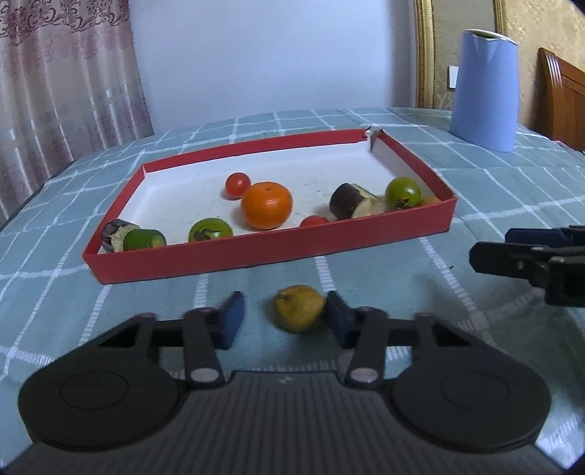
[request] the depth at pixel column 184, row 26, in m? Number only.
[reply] 0.867
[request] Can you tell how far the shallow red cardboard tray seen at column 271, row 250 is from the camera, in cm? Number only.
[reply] 19.4
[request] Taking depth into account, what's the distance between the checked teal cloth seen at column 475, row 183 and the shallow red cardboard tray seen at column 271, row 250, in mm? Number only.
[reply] 278
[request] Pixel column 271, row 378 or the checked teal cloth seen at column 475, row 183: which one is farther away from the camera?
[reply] checked teal cloth seen at column 475, row 183
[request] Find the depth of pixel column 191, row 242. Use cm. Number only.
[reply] 18.0
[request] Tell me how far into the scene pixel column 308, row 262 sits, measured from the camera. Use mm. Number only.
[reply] 203
